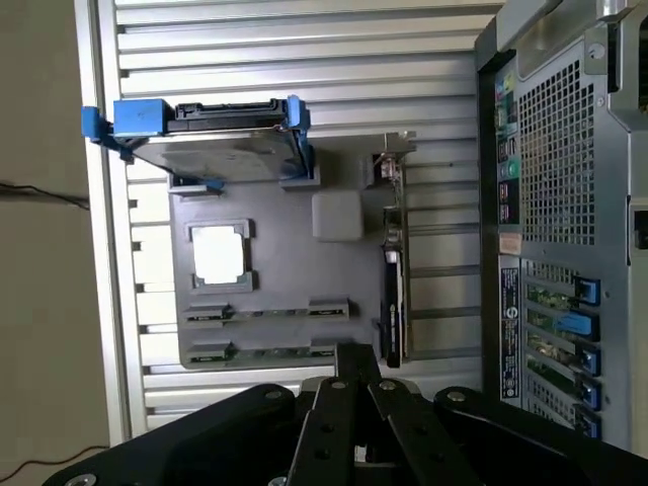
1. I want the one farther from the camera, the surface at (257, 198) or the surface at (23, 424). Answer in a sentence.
The surface at (23, 424), it's more distant.
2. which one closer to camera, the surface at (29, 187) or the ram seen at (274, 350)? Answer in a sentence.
It's the ram seen at (274, 350).
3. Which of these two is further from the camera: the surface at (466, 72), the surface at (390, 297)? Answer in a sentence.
The surface at (466, 72) is the farther one.
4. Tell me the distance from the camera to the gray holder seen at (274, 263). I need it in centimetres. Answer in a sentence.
The depth is 36.7 centimeters.
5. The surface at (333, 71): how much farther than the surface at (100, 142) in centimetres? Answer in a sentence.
The surface at (333, 71) is farther by 15.5 centimeters.
